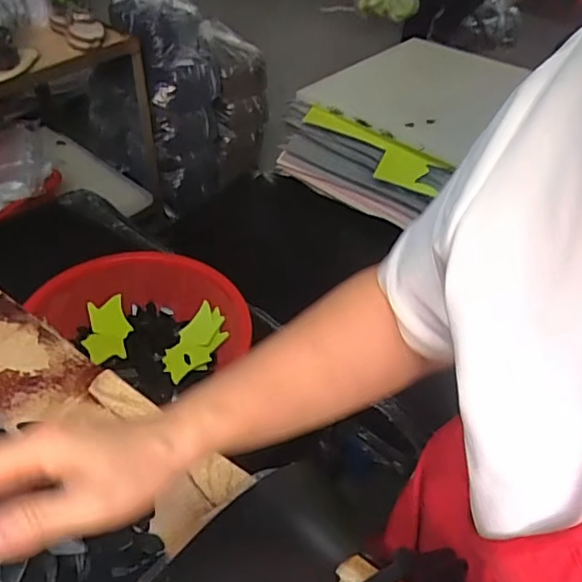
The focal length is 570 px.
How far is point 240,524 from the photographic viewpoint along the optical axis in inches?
16.40

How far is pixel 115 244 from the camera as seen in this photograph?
4.501ft

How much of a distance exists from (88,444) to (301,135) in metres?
1.539

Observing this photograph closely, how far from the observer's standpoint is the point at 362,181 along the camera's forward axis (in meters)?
1.613

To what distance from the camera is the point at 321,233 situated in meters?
1.691

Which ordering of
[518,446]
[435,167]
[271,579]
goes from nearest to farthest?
[518,446]
[271,579]
[435,167]

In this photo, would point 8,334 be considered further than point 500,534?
Yes

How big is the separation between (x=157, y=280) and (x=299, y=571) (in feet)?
2.581

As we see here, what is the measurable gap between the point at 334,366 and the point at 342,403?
33 millimetres

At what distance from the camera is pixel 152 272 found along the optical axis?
1094mm

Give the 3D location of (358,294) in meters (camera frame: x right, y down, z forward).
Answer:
(0.048, 0.003, 0.408)

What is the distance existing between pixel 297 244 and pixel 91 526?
4.760 feet

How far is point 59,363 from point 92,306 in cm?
56.6

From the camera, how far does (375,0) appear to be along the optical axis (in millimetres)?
2463

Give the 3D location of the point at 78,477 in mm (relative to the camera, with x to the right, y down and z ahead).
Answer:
(-109, 96, 292)

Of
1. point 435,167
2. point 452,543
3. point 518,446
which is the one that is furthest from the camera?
point 435,167

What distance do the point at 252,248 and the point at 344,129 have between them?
1.419 feet

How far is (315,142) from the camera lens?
1688mm

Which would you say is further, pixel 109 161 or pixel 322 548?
pixel 109 161

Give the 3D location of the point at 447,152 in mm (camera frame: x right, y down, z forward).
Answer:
(437, -387, 1586)

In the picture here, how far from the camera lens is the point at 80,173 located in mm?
1746

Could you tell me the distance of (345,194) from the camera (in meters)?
1.664

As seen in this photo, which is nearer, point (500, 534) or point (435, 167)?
point (500, 534)
